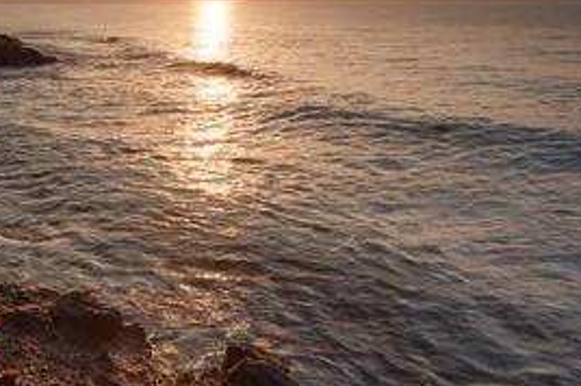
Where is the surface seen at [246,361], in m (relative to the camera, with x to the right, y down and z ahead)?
(-0.45, 1.62, 5.99)

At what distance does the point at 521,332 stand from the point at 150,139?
1622 centimetres

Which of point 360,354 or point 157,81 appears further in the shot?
point 157,81

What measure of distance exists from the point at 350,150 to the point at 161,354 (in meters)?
16.0

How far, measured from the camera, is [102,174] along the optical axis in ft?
55.7

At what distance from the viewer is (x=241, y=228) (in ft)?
43.4

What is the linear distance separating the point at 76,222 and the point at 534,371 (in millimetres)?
8777

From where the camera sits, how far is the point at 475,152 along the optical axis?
23701mm

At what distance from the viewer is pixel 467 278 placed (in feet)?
38.2

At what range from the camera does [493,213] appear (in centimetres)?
1640

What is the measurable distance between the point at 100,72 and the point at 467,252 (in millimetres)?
40347

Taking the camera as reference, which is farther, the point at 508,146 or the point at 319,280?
the point at 508,146

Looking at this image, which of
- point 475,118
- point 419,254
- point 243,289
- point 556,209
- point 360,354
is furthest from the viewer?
point 475,118

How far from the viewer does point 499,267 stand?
12.4 meters

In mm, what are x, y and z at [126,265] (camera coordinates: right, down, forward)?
(-2892, 1284, 10614)

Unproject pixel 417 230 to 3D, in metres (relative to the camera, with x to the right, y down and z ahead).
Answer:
(2.62, 0.82, 14.17)

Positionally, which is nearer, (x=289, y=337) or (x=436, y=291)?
(x=289, y=337)

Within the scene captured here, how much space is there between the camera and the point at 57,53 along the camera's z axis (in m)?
61.2

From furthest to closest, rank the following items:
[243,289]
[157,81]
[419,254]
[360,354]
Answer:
[157,81] > [419,254] > [243,289] > [360,354]

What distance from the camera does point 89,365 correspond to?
6034mm

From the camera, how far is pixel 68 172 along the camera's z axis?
16960 mm

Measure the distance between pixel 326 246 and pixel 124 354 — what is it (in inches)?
256

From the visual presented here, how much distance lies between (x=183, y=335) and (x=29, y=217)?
6.27 m
